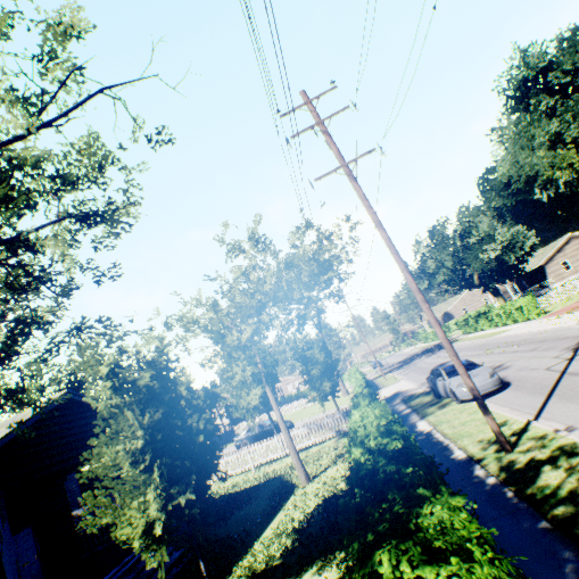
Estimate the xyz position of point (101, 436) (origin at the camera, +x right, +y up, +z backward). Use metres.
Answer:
(-3.53, -2.76, -6.73)

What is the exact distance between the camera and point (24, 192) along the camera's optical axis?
149 inches

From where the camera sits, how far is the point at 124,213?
5.86 metres

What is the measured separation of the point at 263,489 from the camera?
678 inches

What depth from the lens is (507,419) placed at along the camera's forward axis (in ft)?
37.3

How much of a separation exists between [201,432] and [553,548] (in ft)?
20.8

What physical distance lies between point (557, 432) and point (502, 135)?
80353mm

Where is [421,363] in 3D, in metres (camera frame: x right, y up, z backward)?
(15.08, -8.50, -42.01)

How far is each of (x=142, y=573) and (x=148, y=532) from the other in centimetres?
553

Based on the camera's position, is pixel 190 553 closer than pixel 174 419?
No

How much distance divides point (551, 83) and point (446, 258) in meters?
43.4

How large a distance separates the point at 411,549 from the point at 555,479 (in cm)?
577

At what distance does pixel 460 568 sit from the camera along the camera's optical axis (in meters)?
2.61

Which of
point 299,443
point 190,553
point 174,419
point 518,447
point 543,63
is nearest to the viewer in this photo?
point 174,419

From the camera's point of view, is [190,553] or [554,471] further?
[190,553]

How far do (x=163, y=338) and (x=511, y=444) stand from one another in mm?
14062

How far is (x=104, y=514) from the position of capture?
22.9 ft

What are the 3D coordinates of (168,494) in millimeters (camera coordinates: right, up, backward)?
(-2433, -4123, -7240)

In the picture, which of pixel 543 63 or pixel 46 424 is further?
pixel 543 63

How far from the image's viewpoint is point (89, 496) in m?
7.05

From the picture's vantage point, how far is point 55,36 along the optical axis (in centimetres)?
311

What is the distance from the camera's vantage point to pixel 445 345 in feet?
31.9

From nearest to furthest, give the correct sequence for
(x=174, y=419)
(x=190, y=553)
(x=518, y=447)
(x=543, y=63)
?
(x=174, y=419)
(x=518, y=447)
(x=190, y=553)
(x=543, y=63)
